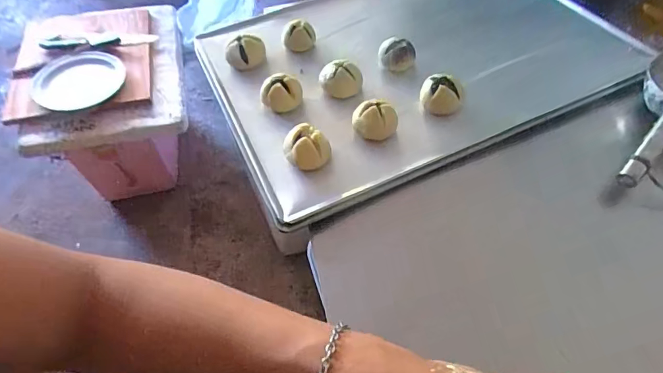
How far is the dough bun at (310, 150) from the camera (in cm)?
42.8
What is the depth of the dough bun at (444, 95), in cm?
45.4
